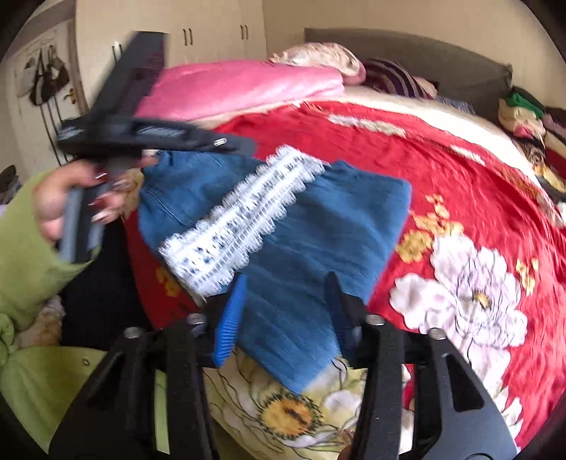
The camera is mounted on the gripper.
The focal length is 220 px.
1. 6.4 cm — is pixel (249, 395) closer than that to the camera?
No.
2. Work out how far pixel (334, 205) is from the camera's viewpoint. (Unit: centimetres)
Approximately 21.4 cm.
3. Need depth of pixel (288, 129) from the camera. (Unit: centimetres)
Approximately 41.7 cm.
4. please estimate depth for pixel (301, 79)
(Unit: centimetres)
Approximately 76.3 cm.
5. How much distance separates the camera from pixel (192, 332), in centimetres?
Approximately 6.8 cm.
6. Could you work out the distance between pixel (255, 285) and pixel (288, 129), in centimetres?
Approximately 35.1 cm.
